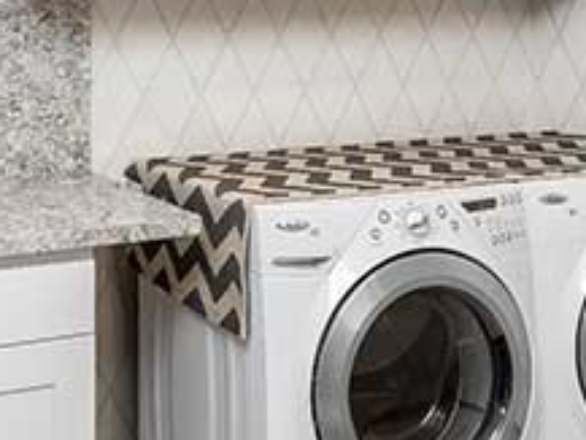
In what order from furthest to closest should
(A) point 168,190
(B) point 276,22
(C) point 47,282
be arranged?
(B) point 276,22 > (A) point 168,190 > (C) point 47,282

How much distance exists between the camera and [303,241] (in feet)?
7.37

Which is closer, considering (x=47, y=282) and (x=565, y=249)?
(x=47, y=282)

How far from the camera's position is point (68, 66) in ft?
8.91

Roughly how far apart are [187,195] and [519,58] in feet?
4.69

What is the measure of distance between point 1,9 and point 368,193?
0.98 meters

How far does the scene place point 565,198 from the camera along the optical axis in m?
2.64

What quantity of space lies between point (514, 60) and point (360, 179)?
1.11 m

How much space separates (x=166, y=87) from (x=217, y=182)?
0.53 metres

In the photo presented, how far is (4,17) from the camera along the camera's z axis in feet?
8.56

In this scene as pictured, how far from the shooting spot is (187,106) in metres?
2.91

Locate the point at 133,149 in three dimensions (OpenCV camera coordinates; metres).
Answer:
(-0.40, -0.18, 2.85)

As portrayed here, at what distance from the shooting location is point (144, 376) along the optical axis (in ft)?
9.15

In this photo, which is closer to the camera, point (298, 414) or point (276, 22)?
point (298, 414)

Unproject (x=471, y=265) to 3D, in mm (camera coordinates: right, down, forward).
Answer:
(361, 91, 2439)

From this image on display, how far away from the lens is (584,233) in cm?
266

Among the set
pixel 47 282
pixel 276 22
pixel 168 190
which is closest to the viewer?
pixel 47 282

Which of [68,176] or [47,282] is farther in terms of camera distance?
[68,176]

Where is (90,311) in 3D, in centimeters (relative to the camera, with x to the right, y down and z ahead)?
(-39, 18, 217)

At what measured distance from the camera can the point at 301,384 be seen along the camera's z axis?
226 cm

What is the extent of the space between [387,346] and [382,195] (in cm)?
33

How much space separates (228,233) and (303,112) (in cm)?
89

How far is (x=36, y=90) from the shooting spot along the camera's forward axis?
8.79ft
